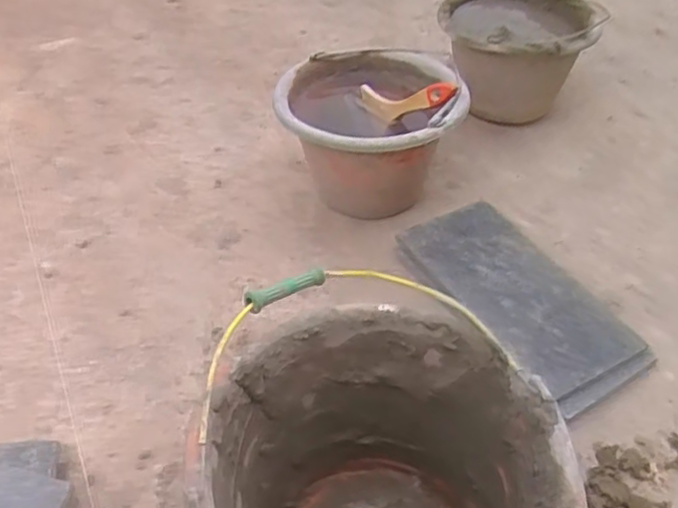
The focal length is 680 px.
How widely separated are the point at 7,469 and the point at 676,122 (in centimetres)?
112.2

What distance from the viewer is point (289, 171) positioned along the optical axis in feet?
3.393

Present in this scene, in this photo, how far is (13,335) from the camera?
0.812 metres

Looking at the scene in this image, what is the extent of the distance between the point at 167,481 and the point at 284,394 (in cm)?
18.3

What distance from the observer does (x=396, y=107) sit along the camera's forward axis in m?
0.927

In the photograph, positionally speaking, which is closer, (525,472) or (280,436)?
(525,472)

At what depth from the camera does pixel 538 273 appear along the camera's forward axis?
33.28 inches

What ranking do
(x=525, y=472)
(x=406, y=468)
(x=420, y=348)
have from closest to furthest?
(x=525, y=472) < (x=420, y=348) < (x=406, y=468)

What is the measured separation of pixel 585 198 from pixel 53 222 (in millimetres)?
771

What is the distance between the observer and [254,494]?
57.8 centimetres

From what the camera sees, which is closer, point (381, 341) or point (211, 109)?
point (381, 341)

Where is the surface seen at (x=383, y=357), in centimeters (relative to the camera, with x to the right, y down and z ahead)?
(3.9, 9.1, 59.8)

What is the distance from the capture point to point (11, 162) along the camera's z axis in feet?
3.396

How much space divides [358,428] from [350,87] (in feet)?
1.789

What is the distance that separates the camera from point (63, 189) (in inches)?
39.75

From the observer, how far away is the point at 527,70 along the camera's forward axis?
1.017m

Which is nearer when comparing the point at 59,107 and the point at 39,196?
the point at 39,196

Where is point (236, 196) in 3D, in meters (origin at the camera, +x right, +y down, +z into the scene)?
(-0.150, -0.084, 0.993)

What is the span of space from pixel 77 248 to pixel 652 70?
1.075 meters

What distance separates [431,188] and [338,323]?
473 millimetres

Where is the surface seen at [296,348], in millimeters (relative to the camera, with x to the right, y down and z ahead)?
(-36, 81, 579)

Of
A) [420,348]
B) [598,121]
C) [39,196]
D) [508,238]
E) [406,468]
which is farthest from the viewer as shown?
[598,121]

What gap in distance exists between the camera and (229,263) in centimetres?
89.4
